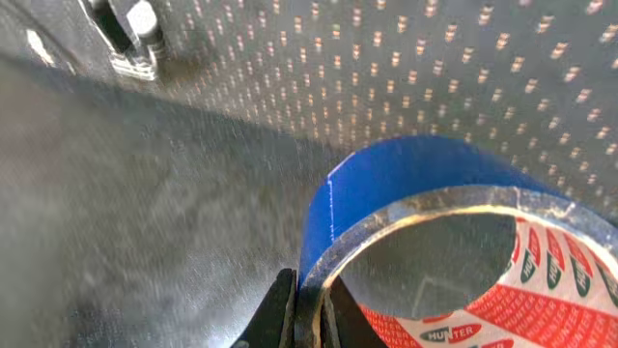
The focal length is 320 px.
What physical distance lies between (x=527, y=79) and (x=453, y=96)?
42 millimetres

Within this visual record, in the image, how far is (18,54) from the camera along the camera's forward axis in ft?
1.382

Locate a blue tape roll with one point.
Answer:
(415, 197)

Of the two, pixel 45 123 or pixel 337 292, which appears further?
pixel 45 123

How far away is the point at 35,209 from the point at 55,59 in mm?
186

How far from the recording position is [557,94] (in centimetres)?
18.0

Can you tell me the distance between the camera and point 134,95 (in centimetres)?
39.6

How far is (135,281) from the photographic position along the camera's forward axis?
31.1cm

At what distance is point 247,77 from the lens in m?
0.276

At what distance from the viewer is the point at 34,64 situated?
433 millimetres

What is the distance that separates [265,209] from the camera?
31.5 centimetres

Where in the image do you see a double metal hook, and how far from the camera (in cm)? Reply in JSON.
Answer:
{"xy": [143, 18], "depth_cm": 19.4}

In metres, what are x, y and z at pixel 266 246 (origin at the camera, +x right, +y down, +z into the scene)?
(-0.038, 0.066, 0.302)

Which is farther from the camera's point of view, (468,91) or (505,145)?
(505,145)

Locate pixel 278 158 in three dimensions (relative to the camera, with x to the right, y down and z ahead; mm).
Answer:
(-30, -20, 332)

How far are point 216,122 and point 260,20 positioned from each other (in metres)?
0.169

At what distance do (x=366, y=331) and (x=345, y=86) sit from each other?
20.3 cm

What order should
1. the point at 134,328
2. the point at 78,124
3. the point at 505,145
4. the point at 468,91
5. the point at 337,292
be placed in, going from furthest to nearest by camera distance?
the point at 78,124 → the point at 134,328 → the point at 505,145 → the point at 468,91 → the point at 337,292

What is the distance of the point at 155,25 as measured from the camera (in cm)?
20.3
